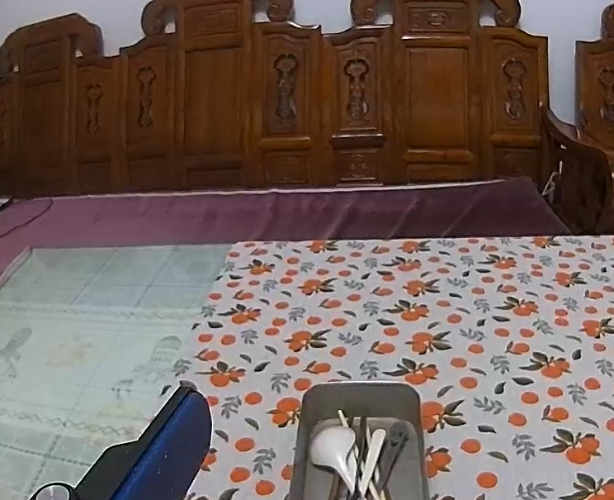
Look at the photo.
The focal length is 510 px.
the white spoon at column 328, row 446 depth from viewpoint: 19.0 inches
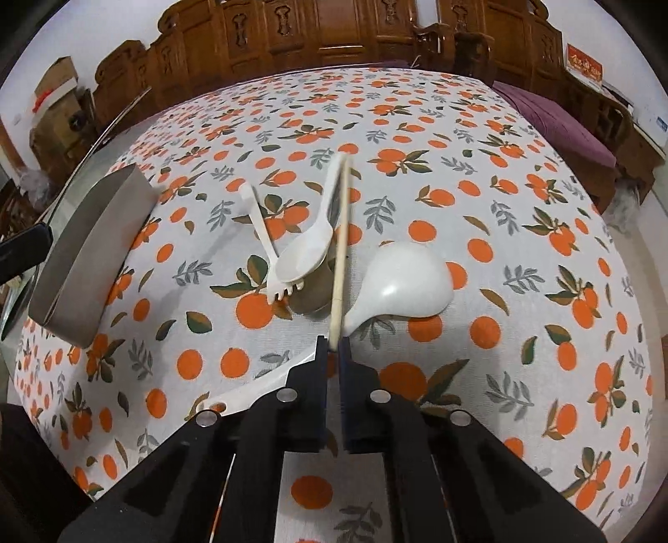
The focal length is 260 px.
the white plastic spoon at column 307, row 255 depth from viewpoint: 6.3 inches
